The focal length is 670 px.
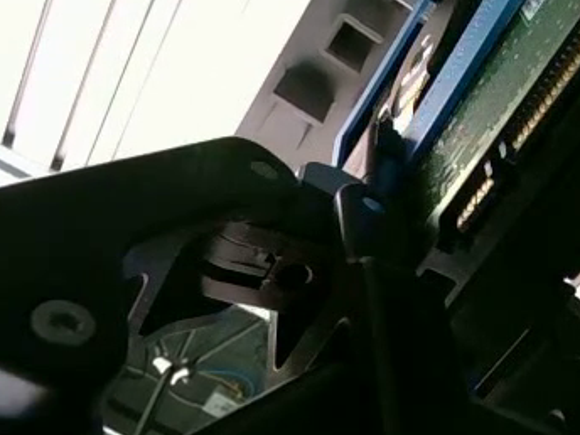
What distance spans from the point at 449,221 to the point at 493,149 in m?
0.015

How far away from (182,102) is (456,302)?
0.412 metres

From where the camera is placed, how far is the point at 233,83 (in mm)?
487

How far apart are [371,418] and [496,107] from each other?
0.068 metres

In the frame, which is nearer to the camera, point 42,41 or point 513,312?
point 513,312

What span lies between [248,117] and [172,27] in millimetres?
78

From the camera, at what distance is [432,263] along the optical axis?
12.0cm

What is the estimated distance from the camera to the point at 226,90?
1.609 feet

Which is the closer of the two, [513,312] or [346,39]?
[513,312]

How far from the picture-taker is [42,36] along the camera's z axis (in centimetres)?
50.0

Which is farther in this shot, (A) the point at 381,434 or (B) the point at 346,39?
(B) the point at 346,39

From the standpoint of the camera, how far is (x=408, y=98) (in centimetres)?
17.4

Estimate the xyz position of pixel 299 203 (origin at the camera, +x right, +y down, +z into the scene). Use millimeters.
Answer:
(2, -2, 116)

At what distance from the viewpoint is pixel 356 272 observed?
9.9cm

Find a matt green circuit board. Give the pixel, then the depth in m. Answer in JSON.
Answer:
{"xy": [521, 59], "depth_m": 0.120}

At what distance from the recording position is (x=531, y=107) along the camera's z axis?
0.110 metres

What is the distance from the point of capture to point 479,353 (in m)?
0.121

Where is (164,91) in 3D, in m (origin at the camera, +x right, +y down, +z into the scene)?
(-0.089, -0.091, 0.502)
